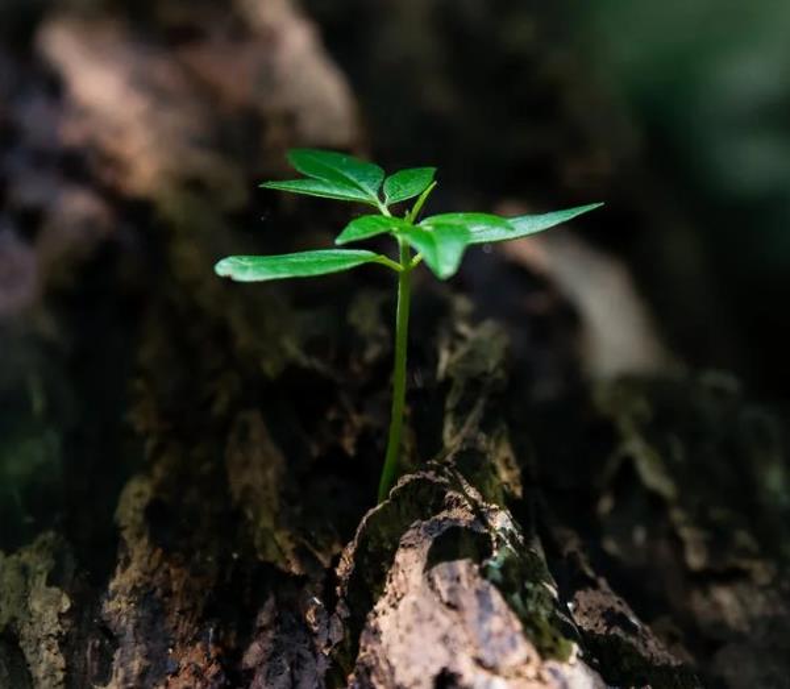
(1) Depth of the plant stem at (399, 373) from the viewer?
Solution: About 21.9 centimetres
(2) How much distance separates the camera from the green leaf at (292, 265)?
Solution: About 19.8 centimetres
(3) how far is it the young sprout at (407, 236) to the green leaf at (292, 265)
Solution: About 2.0 centimetres
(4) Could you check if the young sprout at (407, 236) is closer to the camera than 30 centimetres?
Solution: Yes
